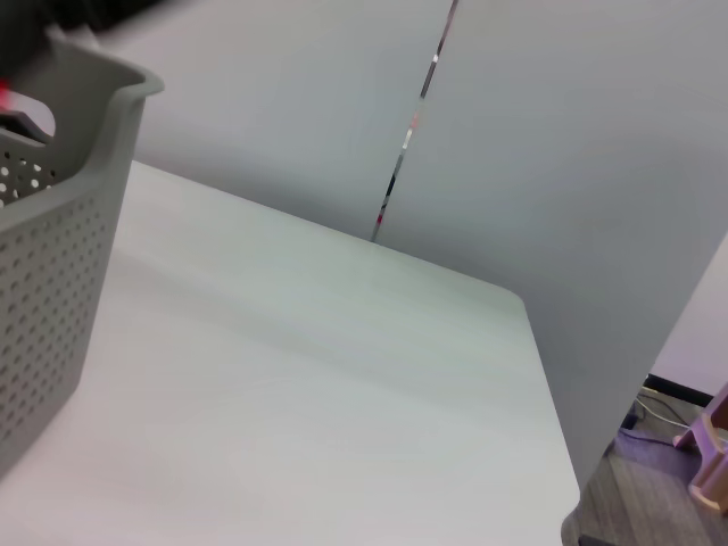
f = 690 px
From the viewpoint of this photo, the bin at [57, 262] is 12.3in away.
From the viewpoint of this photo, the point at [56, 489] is 13.6in away.
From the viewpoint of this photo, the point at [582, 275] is 33.9in away.
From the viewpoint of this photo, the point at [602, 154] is 31.8in away.
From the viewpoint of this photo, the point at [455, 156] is 33.1in away.
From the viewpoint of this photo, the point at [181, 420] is 16.7in away.
